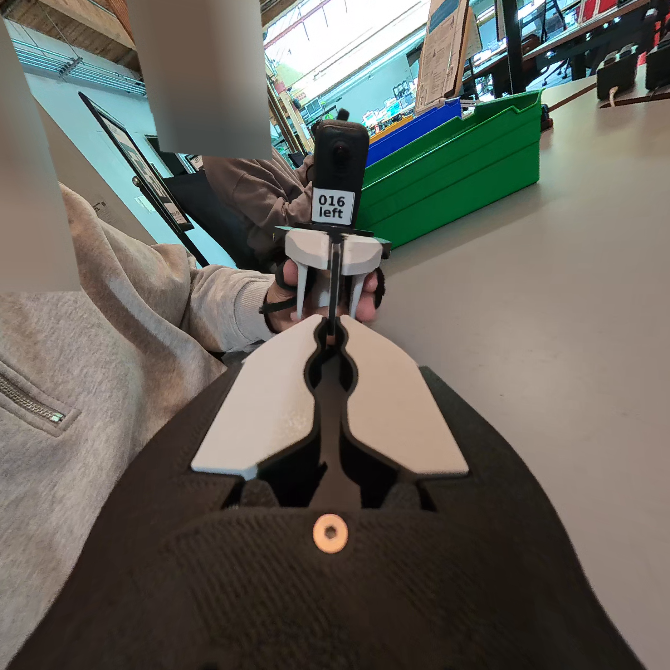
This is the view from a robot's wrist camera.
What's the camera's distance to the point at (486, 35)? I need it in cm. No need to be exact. It's roughly 401 centimeters from the lens.
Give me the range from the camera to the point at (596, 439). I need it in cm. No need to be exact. The depth is 14 centimeters.
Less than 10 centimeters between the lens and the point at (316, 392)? Nope.
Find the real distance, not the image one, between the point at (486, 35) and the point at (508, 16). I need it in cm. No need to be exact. Somewhere around 431 centimeters.
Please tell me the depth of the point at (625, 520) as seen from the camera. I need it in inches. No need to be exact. It's roughly 5 inches from the lens.
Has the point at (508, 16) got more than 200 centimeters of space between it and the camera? Nope.
